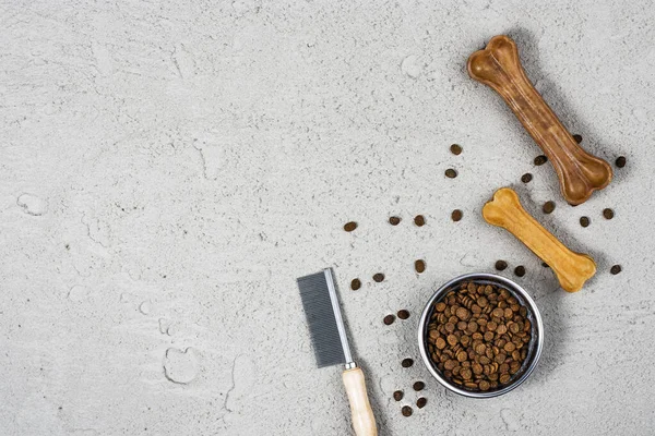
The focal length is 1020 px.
Give the depth of the stainless steel bowl at pixel (532, 343) relative to the camera. Use millimetres. No need to be exact. Don't use digits.
One thousand one hundred twenty-two millimetres

How far into the scene is the small yellow bone treat at pixel (539, 240), counting from the camera? Use millimetres. No need to be exact. Don't use digits.
One thousand one hundred twenty-three millimetres

What distance is there between the pile of kibble in bowl at pixel (478, 336) and the small yellow bone treat at pixel (539, 240)? Use millimetres. No need to be exact. Don't use digits.
One hundred twenty-six millimetres

does the bone-shaped dog treat at pixel (538, 120) exceed 2000 millimetres in distance from the camera
Write 1 for yes and 0 for no.
0

Say the depth of the pile of kibble in bowl at pixel (478, 336). Use millimetres. No need to be exact. Don't use digits.
One thousand one hundred seventeen millimetres

Estimate how far from the lens the spot at pixel (58, 286) is. Use millimetres. No need to be exact. Don't use digits.
One thousand one hundred fifty-eight millimetres

Camera distance of the spot at pixel (497, 140)? Use millimetres. No need to be exact. Don't use digits.
One thousand one hundred fifty-six millimetres

Work out how far the comb head at pixel (324, 318) is from the bone-shaped dog treat at pixel (538, 120). Use millimetres. No need to be exact. Don't use digits.
Three hundred twenty-five millimetres

